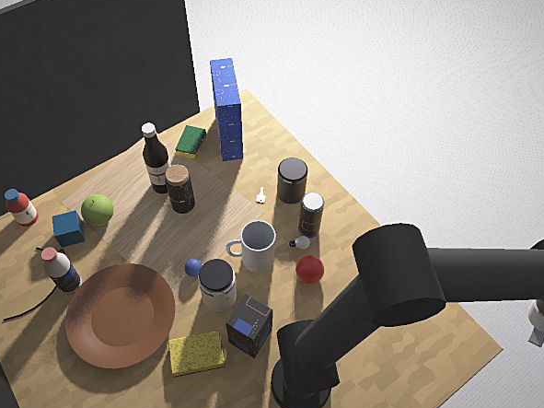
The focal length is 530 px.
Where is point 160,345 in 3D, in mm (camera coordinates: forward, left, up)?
(1146, 241, -306)

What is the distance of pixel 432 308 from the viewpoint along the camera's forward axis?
675mm

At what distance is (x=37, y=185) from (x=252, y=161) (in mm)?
873

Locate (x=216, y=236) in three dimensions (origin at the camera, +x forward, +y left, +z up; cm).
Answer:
(131.7, 13.8, -8.0)

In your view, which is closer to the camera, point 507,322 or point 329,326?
point 329,326

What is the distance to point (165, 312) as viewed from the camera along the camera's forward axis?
1.20 meters

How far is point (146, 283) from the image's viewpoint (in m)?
1.24

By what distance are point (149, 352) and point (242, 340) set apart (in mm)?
210

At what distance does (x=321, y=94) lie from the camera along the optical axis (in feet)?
8.27

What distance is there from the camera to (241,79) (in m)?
2.56

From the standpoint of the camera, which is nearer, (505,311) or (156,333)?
(156,333)

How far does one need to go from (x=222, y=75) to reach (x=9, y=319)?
75.9 centimetres

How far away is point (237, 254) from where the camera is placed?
1.26 metres

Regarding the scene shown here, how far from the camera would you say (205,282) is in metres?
1.12

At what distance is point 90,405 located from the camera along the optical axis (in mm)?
1101

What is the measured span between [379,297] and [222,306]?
1.934 feet
